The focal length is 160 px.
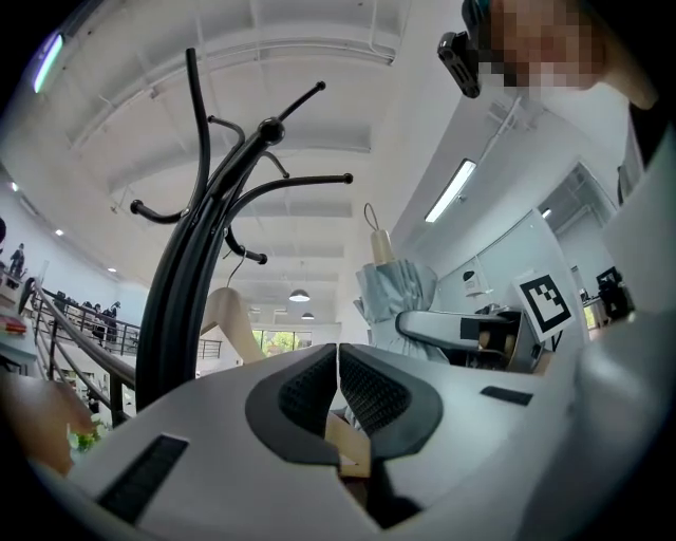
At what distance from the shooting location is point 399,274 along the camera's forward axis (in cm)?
17.3

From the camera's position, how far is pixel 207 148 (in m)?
0.14

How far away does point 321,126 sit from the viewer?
1.70 m

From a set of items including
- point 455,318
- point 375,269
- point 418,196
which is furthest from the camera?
point 418,196

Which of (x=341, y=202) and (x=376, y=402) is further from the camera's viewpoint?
(x=341, y=202)

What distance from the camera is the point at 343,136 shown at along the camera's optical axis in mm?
1847

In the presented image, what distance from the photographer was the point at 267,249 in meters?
3.99

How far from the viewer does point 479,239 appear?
83.97 inches

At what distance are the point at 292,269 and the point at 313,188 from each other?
2.71m

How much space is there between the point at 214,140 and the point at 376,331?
2944mm

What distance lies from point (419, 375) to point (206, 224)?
0.22 m

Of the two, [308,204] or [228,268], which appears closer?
[308,204]

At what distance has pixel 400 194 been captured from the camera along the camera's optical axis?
4.275 ft

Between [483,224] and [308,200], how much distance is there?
306.3cm

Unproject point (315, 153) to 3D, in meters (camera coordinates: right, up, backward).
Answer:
(-0.303, 1.621, -1.965)

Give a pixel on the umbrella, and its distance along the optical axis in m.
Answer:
(397, 296), 0.167 m

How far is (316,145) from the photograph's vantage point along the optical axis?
1869 mm

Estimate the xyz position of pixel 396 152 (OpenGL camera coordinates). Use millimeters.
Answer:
(584, 1128, -1304)
